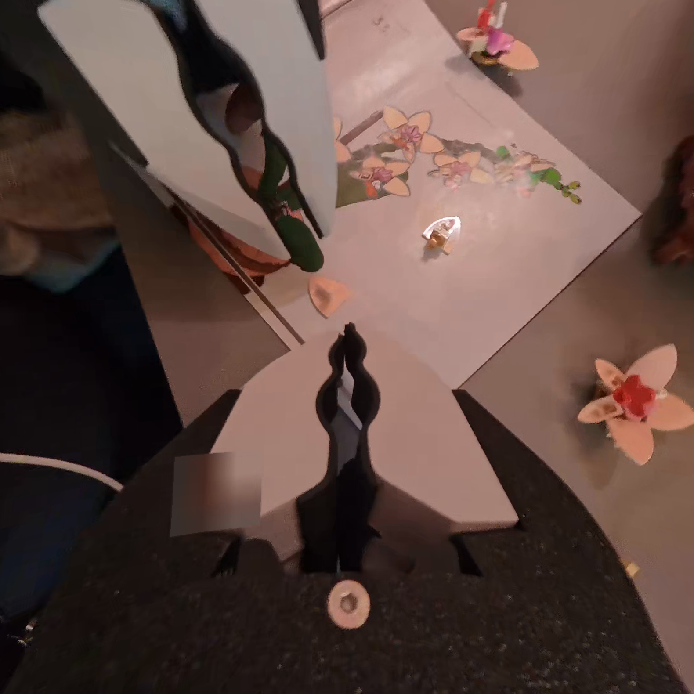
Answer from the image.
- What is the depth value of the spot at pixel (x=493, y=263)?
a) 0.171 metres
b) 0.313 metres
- a
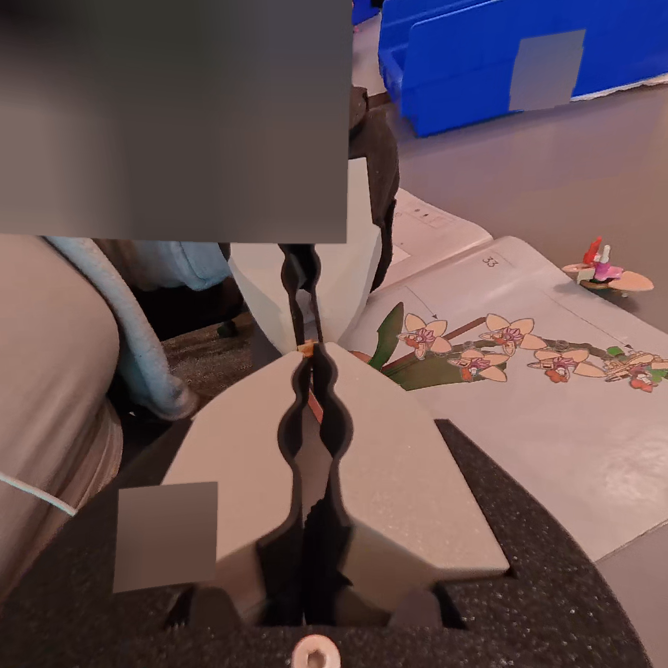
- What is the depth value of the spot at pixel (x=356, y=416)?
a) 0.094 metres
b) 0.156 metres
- a
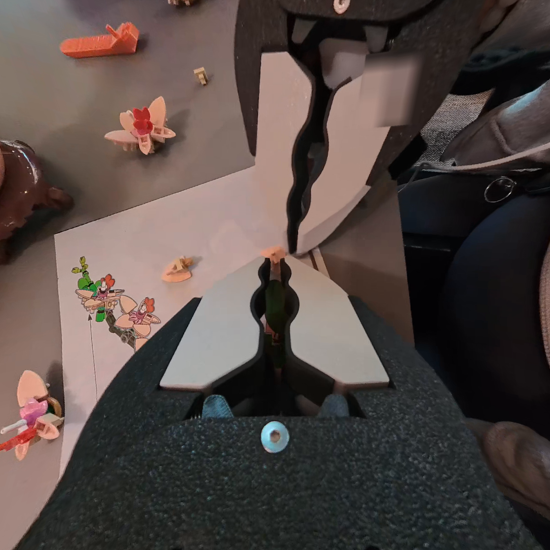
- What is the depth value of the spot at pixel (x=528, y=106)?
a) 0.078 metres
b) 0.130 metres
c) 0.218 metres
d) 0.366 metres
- c
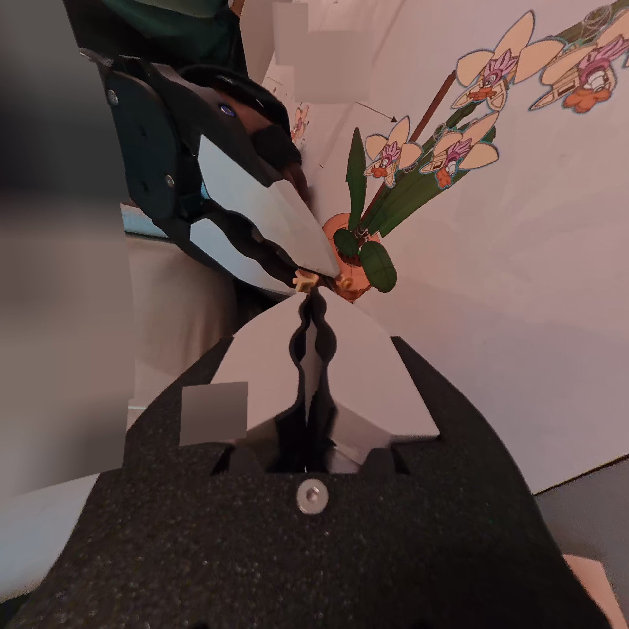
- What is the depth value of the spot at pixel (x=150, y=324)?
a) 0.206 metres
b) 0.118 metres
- a
